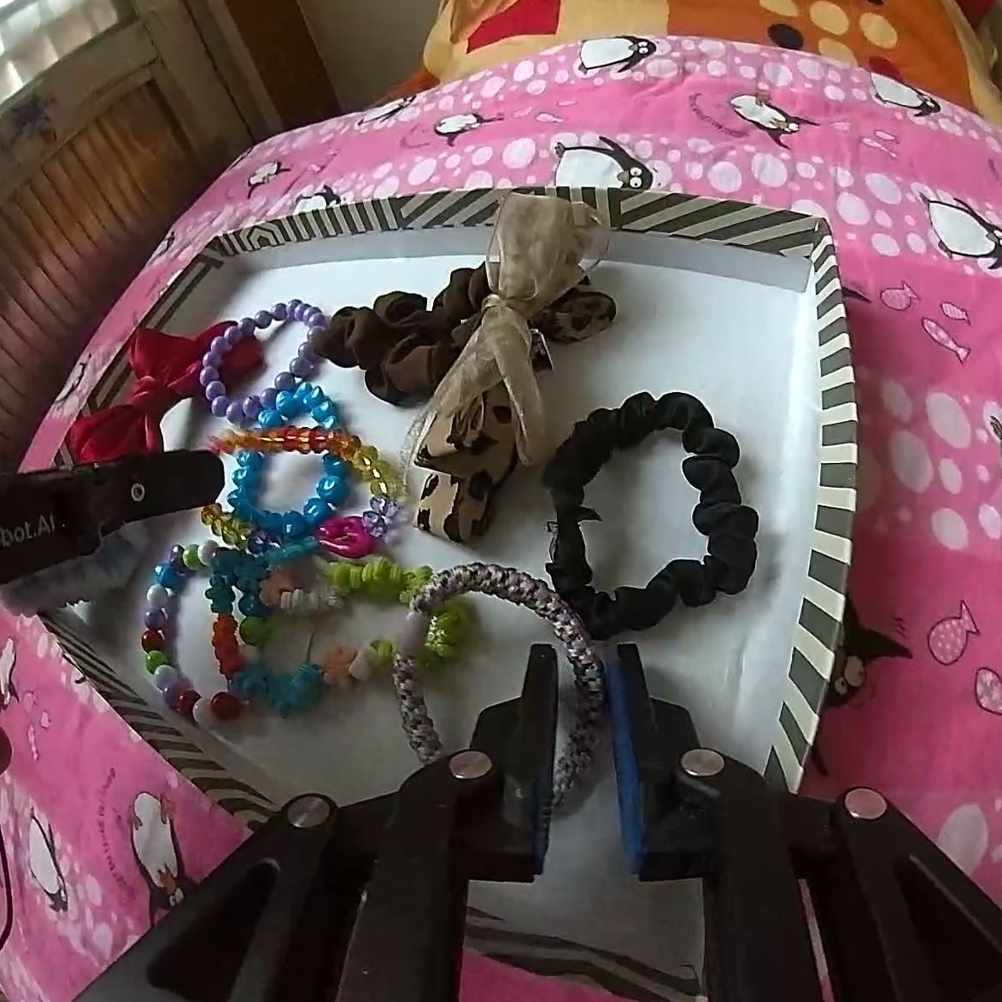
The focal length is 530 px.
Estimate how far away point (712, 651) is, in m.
0.129
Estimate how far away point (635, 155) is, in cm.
21.9
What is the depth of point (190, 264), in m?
0.219
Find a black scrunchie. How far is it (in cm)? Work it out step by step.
Location: (722, 518)
Edges: (551, 547), (733, 476)
Apparent size = sqrt((733 - 551)^2 + (547 - 476)^2) = 195 px
True size ≈ 5.3 cm
Depth = focal length * true size / apparent size = 530 * 5.3 / 195 = 14.4 cm
